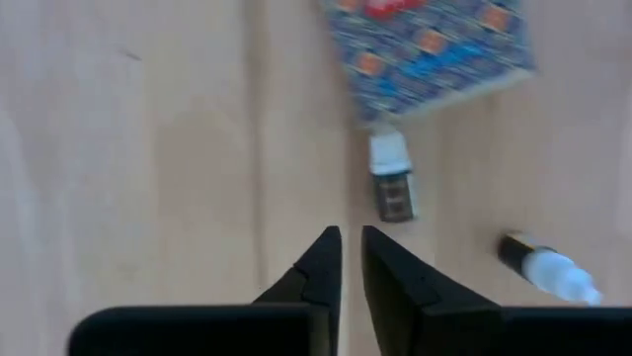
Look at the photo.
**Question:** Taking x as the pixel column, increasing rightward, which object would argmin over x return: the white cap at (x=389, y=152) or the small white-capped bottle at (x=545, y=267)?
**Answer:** The white cap

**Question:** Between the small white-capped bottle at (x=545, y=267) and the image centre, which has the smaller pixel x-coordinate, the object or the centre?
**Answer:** The centre

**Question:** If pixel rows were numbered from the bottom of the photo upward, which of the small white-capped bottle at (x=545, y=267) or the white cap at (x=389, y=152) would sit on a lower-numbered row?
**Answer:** The small white-capped bottle

